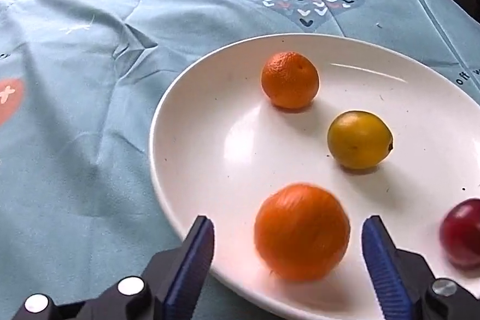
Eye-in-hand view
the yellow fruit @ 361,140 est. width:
4.0 cm
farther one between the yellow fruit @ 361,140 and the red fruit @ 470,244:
the yellow fruit
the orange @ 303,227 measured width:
4.3 cm
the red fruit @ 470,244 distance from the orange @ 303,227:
9.2 cm
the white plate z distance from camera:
22.0 cm
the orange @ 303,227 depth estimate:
13.8 cm
